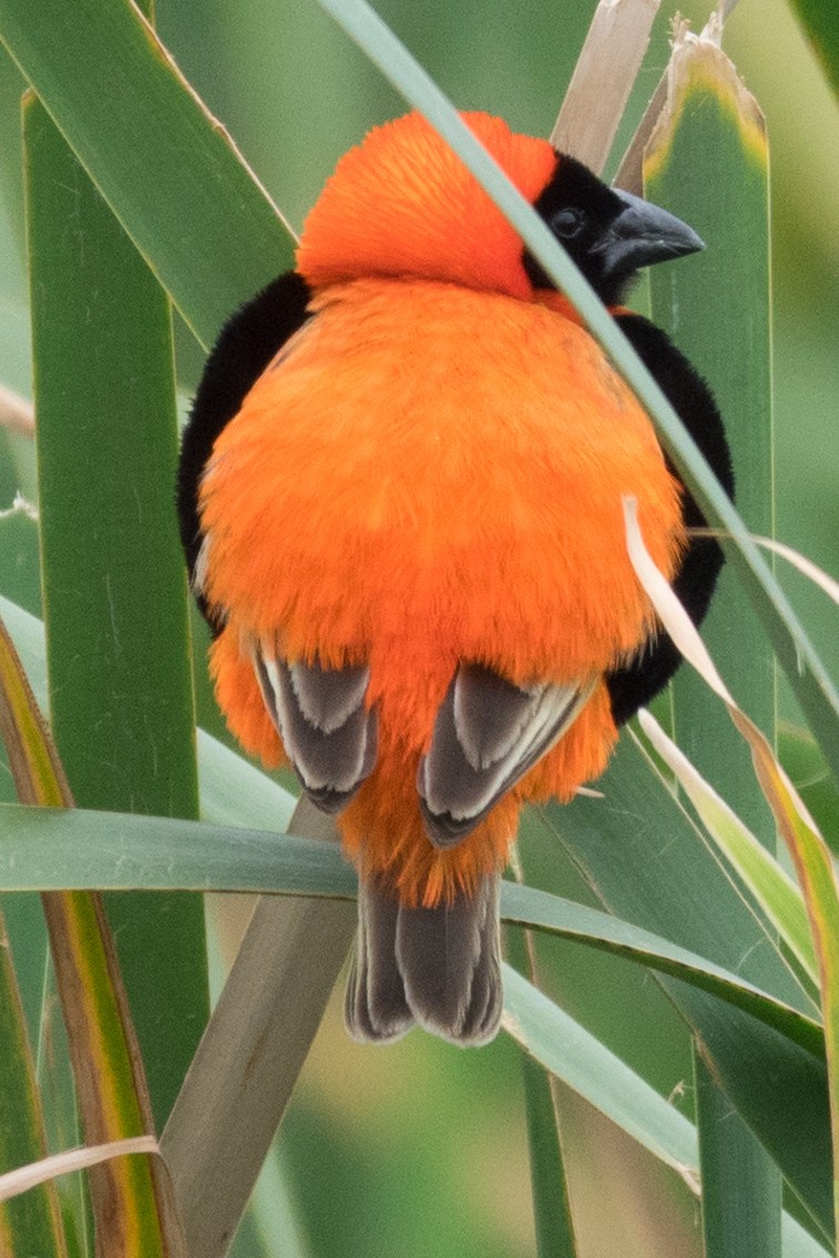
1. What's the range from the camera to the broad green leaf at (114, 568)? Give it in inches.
approximately 10.7 in
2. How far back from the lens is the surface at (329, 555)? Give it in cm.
approximately 25.4 cm
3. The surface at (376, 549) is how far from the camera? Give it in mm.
approximately 253 mm
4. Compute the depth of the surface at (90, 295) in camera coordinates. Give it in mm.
approximately 274 mm
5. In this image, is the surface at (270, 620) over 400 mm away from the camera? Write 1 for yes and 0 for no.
0
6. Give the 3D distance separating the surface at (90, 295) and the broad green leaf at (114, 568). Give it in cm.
approximately 3.2 cm
